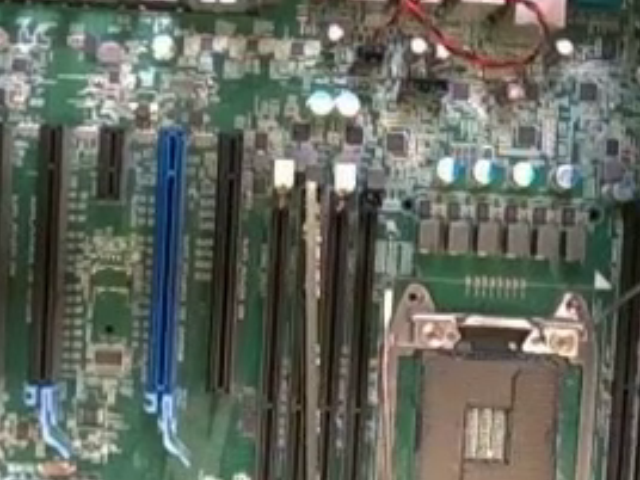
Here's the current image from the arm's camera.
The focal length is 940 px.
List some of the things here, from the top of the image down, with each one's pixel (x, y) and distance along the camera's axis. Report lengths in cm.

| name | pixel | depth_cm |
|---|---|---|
| black RAM slot | [230, 146] | 32.3 |
| black RAM slot | [111, 170] | 32.1 |
| blue expansion slot | [168, 244] | 32.5 |
| black RAM slot | [48, 285] | 32.0 |

